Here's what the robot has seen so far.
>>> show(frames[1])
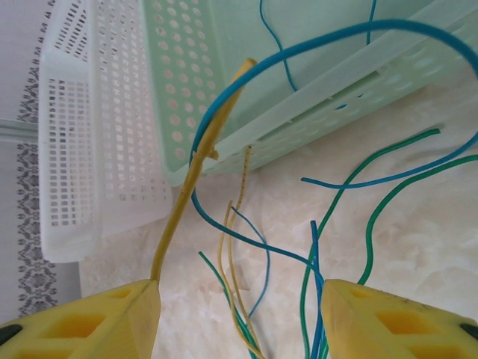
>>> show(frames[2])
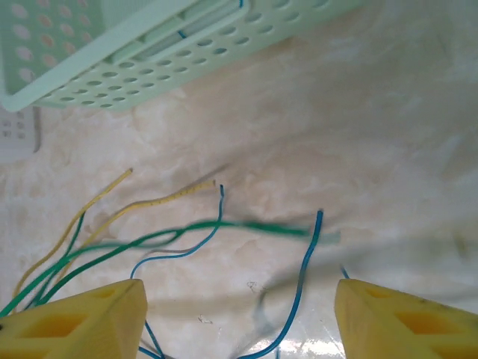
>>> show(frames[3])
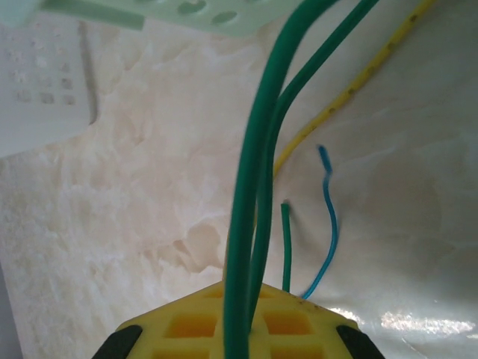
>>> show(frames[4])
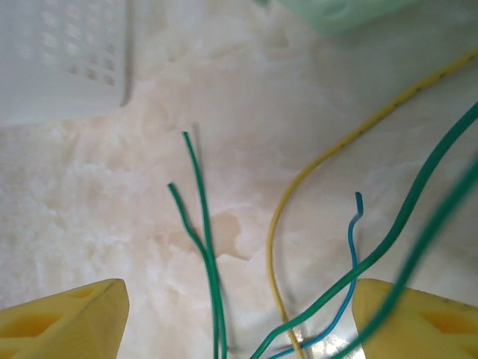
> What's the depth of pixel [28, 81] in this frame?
~5.7 inches
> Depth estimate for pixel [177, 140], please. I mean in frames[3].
~6.3 inches
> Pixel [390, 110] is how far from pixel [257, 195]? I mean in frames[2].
~3.5 inches
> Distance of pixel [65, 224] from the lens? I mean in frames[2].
~11.4 inches
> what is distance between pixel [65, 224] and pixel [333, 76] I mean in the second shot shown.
~10.9 inches
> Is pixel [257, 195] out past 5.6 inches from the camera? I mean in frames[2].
yes
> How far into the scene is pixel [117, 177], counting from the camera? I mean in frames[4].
~9.1 inches
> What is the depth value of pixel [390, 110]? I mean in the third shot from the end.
~5.9 inches
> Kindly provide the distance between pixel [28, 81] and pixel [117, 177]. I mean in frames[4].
~3.8 inches
